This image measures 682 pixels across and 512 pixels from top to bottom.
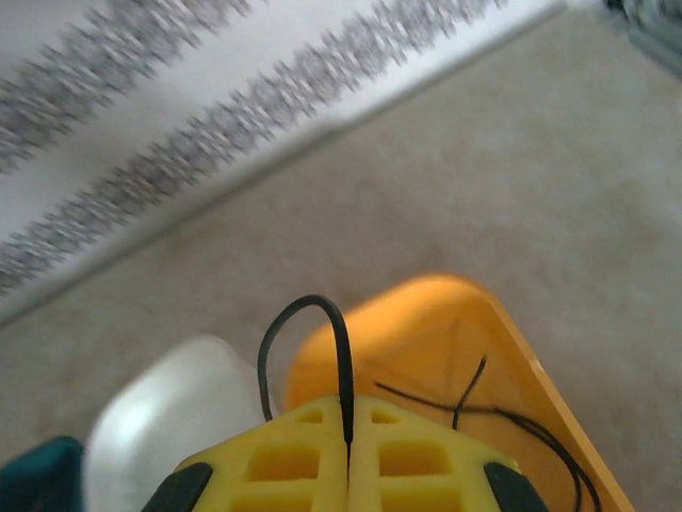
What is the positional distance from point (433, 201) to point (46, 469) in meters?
0.457

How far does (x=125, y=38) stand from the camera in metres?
0.399

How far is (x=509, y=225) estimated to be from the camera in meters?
0.358

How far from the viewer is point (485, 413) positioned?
0.958 ft

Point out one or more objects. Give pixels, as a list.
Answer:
- black cable [343, 350]

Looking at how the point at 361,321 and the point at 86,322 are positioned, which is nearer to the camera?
the point at 361,321

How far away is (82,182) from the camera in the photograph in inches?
20.00

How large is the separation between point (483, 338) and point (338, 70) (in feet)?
1.087

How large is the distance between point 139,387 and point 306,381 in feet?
0.565

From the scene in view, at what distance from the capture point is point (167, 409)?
403mm

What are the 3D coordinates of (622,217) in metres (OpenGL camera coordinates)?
(0.216, 0.033, -0.319)

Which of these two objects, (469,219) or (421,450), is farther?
(469,219)

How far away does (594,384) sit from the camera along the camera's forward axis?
275 millimetres

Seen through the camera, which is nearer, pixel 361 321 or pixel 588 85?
pixel 361 321

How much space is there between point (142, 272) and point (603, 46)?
23.24 inches

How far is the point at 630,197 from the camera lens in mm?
324

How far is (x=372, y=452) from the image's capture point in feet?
0.221

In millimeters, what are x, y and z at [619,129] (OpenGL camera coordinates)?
(239, 112, -356)
